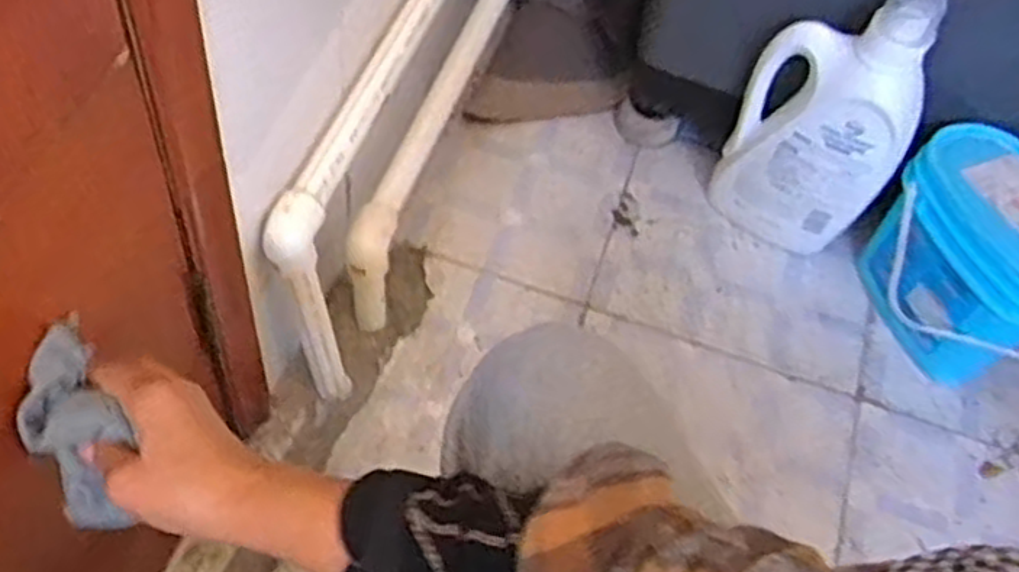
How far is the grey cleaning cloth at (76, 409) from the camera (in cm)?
51.2
